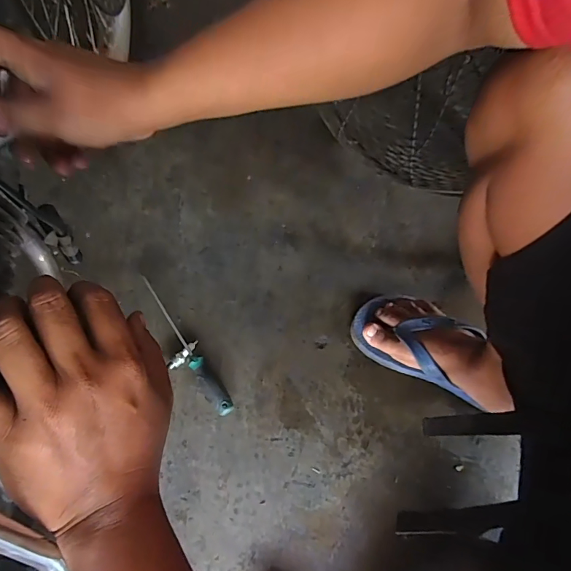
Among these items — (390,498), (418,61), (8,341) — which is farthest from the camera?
(390,498)

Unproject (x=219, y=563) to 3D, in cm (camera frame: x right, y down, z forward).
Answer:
(-8.1, 35.1, 47.3)

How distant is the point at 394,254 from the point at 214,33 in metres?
0.475

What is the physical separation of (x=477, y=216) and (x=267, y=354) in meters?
0.327

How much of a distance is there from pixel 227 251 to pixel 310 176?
7.65 inches

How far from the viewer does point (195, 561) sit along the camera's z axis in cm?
47.0

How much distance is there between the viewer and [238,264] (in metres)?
0.653

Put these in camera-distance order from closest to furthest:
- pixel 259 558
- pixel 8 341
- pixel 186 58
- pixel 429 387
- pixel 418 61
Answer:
pixel 8 341 < pixel 186 58 < pixel 418 61 < pixel 259 558 < pixel 429 387

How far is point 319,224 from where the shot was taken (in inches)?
27.84

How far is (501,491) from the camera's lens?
1.892ft

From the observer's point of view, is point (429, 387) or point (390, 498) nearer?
point (390, 498)

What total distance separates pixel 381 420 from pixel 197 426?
0.258m

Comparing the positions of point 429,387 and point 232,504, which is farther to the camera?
point 429,387

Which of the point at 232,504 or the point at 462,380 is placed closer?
the point at 232,504

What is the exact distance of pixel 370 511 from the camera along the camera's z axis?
534 millimetres

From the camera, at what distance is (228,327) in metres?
0.606

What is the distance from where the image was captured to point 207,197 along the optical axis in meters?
0.690

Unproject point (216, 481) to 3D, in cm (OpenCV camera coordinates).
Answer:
(-9.1, 26.0, 51.3)

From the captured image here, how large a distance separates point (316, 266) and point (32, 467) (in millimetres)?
547

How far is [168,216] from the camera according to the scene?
26.16 inches

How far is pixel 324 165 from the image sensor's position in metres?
0.742

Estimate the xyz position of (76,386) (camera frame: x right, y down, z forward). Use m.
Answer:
(-0.099, 0.047, 0.181)

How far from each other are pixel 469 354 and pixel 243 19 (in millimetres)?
456
